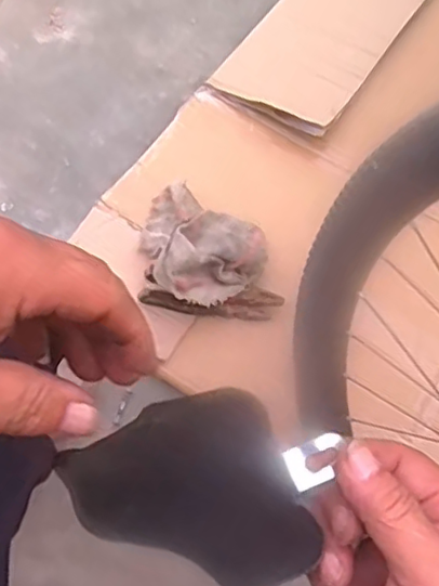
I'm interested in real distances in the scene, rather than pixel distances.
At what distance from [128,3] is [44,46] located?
15.0cm

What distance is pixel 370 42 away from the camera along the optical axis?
1.004 meters

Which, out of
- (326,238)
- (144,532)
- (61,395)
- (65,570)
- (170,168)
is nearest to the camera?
(61,395)

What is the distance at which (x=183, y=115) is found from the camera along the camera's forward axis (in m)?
0.962

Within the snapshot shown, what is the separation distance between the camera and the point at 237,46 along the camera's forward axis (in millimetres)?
1048

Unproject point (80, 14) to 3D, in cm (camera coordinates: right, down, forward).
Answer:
(-22.0, -44.1, 107.4)

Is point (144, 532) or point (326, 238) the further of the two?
point (326, 238)

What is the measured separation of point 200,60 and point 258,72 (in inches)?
4.15

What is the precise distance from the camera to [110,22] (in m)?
1.067

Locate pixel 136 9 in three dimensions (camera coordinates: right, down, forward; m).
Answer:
(-0.133, -0.454, 1.083)

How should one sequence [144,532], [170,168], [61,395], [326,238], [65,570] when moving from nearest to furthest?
[61,395], [144,532], [326,238], [65,570], [170,168]

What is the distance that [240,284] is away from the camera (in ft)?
2.710

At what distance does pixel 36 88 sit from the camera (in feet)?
3.389

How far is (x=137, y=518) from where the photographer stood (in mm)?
423

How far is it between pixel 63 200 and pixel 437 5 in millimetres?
649

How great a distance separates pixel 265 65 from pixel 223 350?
0.435 m

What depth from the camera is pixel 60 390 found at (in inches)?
9.91

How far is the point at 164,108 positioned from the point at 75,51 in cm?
18.2

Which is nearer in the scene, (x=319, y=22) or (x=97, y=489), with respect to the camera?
(x=97, y=489)

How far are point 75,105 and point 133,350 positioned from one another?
820 millimetres

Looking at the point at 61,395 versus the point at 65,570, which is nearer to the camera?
the point at 61,395

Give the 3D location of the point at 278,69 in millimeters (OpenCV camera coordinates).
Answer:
(87, -329, 992)

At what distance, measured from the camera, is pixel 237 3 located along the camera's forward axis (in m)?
1.090
